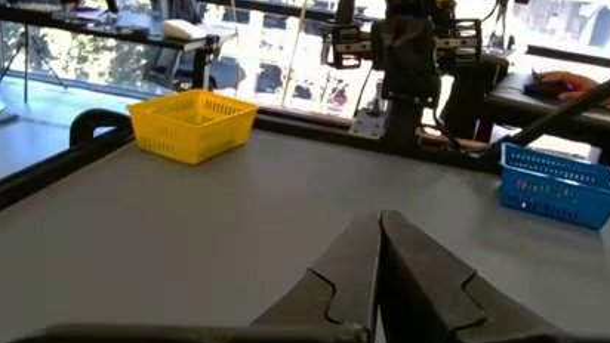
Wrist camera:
Prompt: Hey, which is nearer the camera, the point at (0,9) or the point at (578,176)?
Response: The point at (578,176)

Prompt: depth from camera for the point at (28,161)
[meters]
Response: Approx. 2.417 metres

Prompt: Is the point at (287,280) nearer the camera than the point at (370,271), or is it the reverse?
Response: The point at (370,271)

Prompt: How far is the point at (0,9) located from the point at (370,271), in meters?
Response: Approx. 2.389 metres

Prompt: If I'm looking through this camera, how far away is the point at (129,287), in meters?
Response: Approx. 0.375 metres

Prompt: how far is the point at (28,161) from the point at (129,287) in real life
[meters]
Response: Approx. 2.378 metres

Prompt: What's the depth of the point at (142,85) in this frame, in meters?
Response: Approx. 3.429 metres

